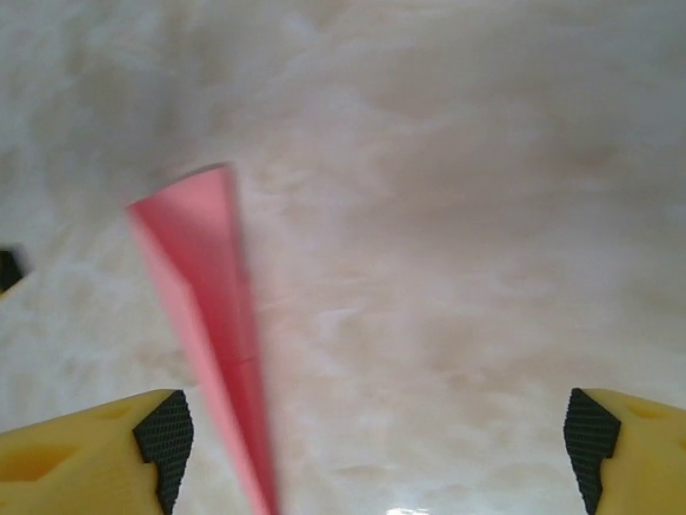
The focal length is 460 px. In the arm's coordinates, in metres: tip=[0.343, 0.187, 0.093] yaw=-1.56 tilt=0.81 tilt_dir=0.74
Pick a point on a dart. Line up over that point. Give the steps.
Dart: at (207, 315)
Going straight down, the gripper lands at: (512, 362)
Offset right in the picture ≈ -0.162 m
Offset up in the picture ≈ 0.013 m
Picture right, in the arm's axes = (cos(yaw), sin(yaw)) = (cos(-1.56), sin(-1.56)) = (0.011, -1.000)
Picture up, in the arm's axes = (-sin(yaw), cos(yaw)) = (1.000, 0.011)
Move = offset right × picture right + offset up × picture up = -0.162 × (0.011, -1.000) + 0.013 × (1.000, 0.011) = (0.011, 0.162) m
New position = tip + move = (0.343, 0.187) + (0.011, 0.162) = (0.354, 0.349) m
Length of the move = √(0.011² + 0.162²) = 0.162 m
Already lined up (within 0.02 m)? 0.162 ≥ 0.02, so no
